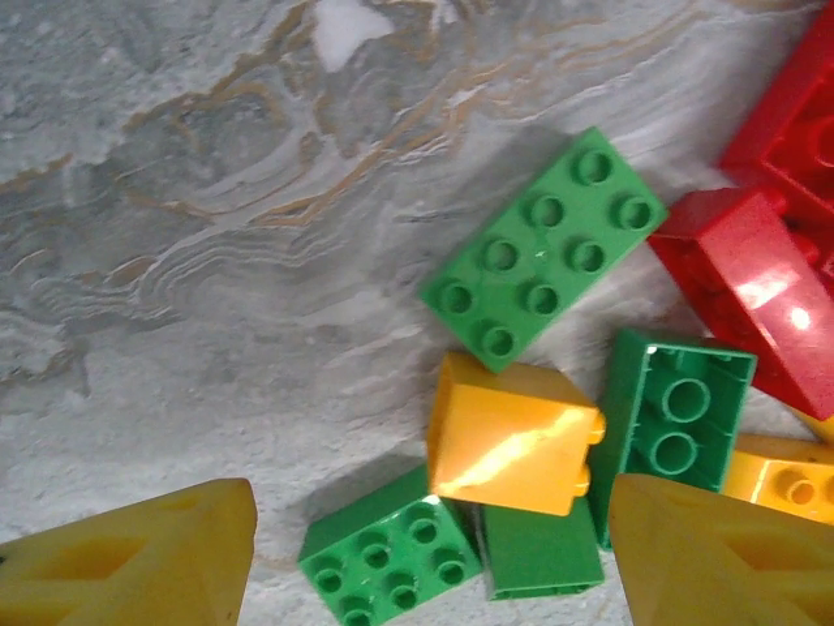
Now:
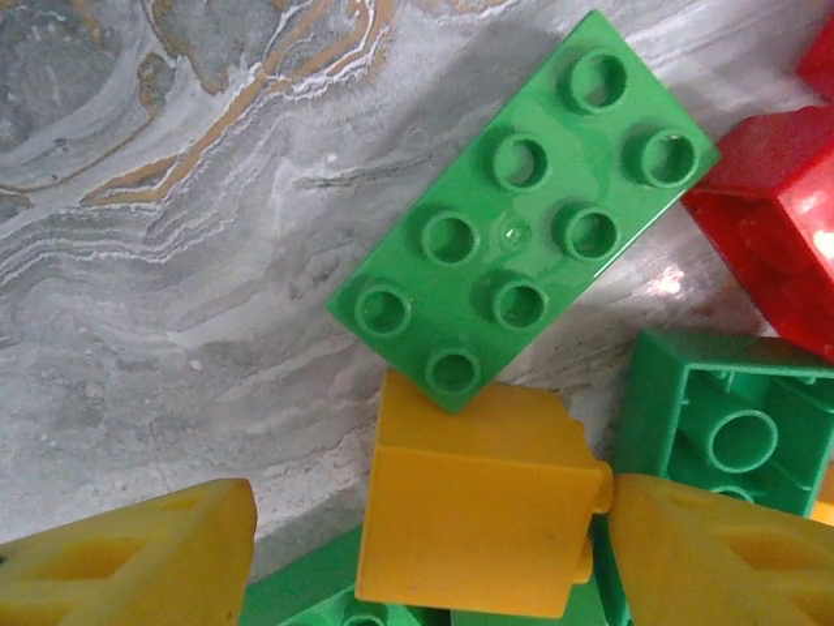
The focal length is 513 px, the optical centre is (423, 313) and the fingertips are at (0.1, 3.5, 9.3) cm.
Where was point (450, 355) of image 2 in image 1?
[498, 330]
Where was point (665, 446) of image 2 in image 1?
[635, 400]
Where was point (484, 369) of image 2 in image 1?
[519, 341]
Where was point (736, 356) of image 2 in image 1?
[682, 343]
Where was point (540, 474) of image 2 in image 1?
[555, 407]
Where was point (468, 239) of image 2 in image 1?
[514, 257]
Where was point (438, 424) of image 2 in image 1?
[487, 377]
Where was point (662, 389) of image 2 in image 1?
[634, 363]
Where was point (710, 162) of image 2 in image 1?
[662, 218]
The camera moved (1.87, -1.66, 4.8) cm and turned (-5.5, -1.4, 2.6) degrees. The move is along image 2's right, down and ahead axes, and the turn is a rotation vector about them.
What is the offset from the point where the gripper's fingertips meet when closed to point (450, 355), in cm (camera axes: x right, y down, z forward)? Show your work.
In image 1: (498, 330)
Lens distortion: small
With the camera's turn undone = (498, 330) rotated by (5.5, 1.4, -2.6) degrees = (511, 277)
Shift in y = 277 − 355 = -78 px
Pixels from centre = 277 − 313 = -36 px
Depth = (focal length × move down − pixels from centre × move ahead) ÷ shift = (513 × (-1.66) − (-36) × 4.8) ÷ (-78) = (-851.58 − (-172.8)) ÷ (-78) = -678.78 ÷ (-78) = 8.7 cm
Right of the camera = (x − centre x) × depth ÷ focal length = (450 − 423) × 8.7 ÷ 513 = 0.5 cm
Down from the camera = (y − centre y) × depth ÷ focal length = (355 − 313) × 8.7 ÷ 513 = 0.7 cm
Offset = (right, down, depth) − fingertips = (0.5, 0.7, 8.7) − (0.1, 3.5, 9.3) = (0.4, -2.8, -0.6) cm
Is that point where the fingertips would close? no
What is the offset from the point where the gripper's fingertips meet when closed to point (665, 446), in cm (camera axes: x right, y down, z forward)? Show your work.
In image 1: (635, 400)
Lens distortion: small
With the camera's turn undone = (635, 400) rotated by (5.5, 1.4, -2.6) degrees = (650, 341)
Shift in y = 341 − 446 = -105 px
Pixels from centre = 341 − 313 = 28 px
Depth = (focal length × move down − pixels from centre × move ahead) ÷ shift = (513 × (-1.66) − 28 × 4.8) ÷ (-105) = (-851.58 − 134.4) ÷ (-105) = -985.98 ÷ (-105) = 9.4 cm
Right of the camera = (x − centre x) × depth ÷ focal length = (665 − 423) × 9.4 ÷ 513 = 4.4 cm
Down from the camera = (y − centre y) × depth ÷ focal length = (446 − 313) × 9.4 ÷ 513 = 2.4 cm
Offset = (right, down, depth) − fingertips = (4.4, 2.4, 9.4) − (0.1, 3.5, 9.3) = (4.3, -1.1, 0.1) cm
Is that point where the fingertips would close? maybe
